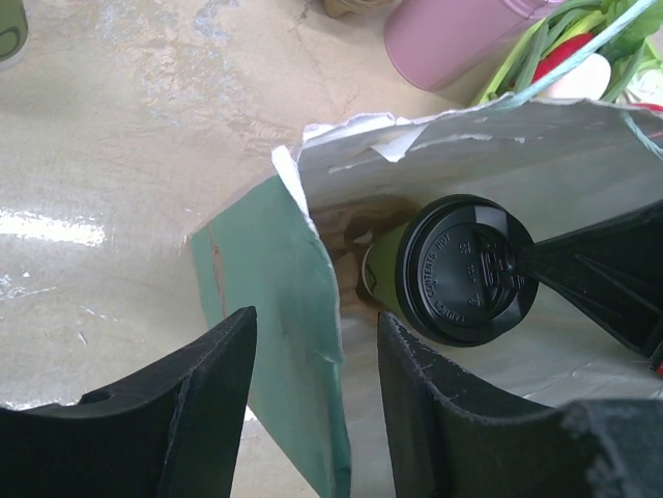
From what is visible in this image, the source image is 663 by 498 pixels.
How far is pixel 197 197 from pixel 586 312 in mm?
291

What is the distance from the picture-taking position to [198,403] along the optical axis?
8.3 cm

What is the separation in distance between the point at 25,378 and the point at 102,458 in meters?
0.301

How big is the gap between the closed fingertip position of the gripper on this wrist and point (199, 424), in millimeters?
68

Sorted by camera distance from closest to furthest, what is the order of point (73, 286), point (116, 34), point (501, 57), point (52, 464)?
point (52, 464) → point (73, 286) → point (116, 34) → point (501, 57)

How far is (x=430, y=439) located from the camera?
2.66 inches

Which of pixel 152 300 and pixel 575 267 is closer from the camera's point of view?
pixel 575 267

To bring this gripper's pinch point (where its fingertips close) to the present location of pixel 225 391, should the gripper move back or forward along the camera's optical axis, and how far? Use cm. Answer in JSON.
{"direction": "back", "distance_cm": 4.4}

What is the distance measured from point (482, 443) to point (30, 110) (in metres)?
0.372

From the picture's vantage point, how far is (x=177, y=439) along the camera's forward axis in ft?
0.239

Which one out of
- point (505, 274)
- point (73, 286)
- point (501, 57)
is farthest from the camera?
point (501, 57)

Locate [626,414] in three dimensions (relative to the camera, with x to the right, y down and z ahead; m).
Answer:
(0.024, 0.013, 0.033)

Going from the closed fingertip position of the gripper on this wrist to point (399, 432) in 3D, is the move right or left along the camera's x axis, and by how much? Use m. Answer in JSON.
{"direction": "right", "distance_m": 0.023}

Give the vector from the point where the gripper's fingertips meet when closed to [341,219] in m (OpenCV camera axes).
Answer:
(0.011, -0.054, 0.212)

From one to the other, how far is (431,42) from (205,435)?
1.347 ft

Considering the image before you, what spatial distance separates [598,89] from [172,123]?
0.463 meters

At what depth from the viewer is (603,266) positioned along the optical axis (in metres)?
0.197

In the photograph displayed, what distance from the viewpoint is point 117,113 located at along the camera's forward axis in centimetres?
32.1

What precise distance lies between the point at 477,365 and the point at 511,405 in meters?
0.221

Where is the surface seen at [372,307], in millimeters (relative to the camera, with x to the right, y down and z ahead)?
(30, 48, 354)

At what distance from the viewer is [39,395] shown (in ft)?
0.923

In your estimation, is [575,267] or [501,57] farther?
[501,57]

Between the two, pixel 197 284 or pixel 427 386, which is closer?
pixel 427 386

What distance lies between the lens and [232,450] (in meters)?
0.112

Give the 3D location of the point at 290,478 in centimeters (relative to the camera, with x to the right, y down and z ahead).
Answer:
(-4.1, 19.7, 34.9)

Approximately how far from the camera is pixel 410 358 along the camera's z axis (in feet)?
0.317

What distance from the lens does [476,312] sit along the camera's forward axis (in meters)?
0.234
